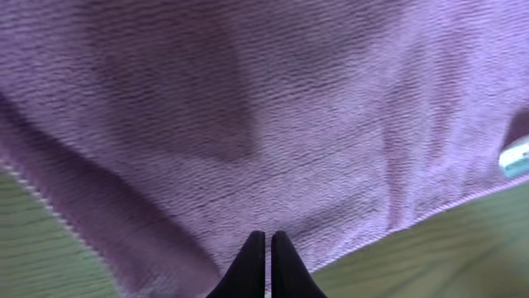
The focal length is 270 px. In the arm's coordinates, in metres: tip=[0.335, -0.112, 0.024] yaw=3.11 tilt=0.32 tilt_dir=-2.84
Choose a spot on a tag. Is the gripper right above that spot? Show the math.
Tag: pixel (517, 157)
Going straight down, the gripper lands at: (241, 194)
Gap right in the image ≈ 0.180 m
Gap up in the image ≈ 0.003 m
Image right, in the arm's axes = (cos(yaw), sin(yaw)) = (cos(3.11), sin(3.11)) = (-1.000, 0.032)
Image up, in the arm's axes = (-sin(yaw), cos(yaw)) = (-0.032, -1.000)
Move = gap right · image right + gap up · image up = 0.180 · (-1.000, 0.032) + 0.003 · (-0.032, -1.000) = (-0.180, 0.003) m
Goal = tip + move = (0.335, -0.112) + (-0.180, 0.003) = (0.155, -0.109) m
Distance to move = √((-0.180)² + 0.003²) = 0.180 m
Lined up (within 0.02 m)? 0.180 ≥ 0.02, so no
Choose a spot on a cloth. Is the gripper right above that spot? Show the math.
Cloth: pixel (289, 108)
Going straight down, the gripper lands at: (241, 194)
Gap right in the image ≈ 0.023 m
Gap up in the image ≈ 0.041 m
Image right, in the arm's axes = (cos(yaw), sin(yaw)) = (cos(3.11), sin(3.11)) = (-1.000, 0.032)
Image up, in the arm's axes = (-sin(yaw), cos(yaw)) = (-0.032, -1.000)
Move = gap right · image right + gap up · image up = 0.023 · (-1.000, 0.032) + 0.041 · (-0.032, -1.000) = (-0.024, -0.040) m
Goal = tip + move = (0.335, -0.112) + (-0.024, -0.040) = (0.311, -0.152) m
Distance to move = √((-0.024)² + (-0.040)²) = 0.047 m
Lined up (within 0.02 m)? 0.047 ≥ 0.02, so no
